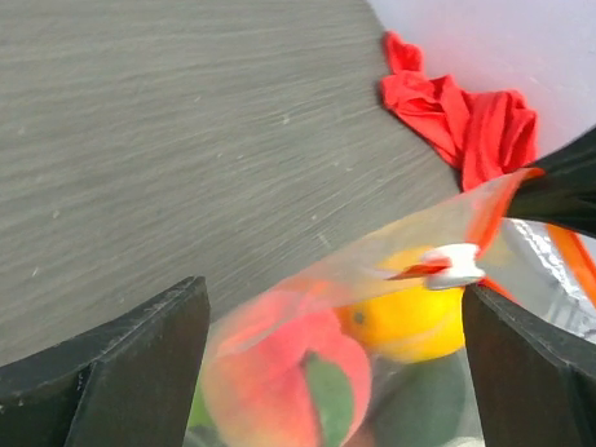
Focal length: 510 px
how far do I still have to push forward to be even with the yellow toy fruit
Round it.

~2 inches

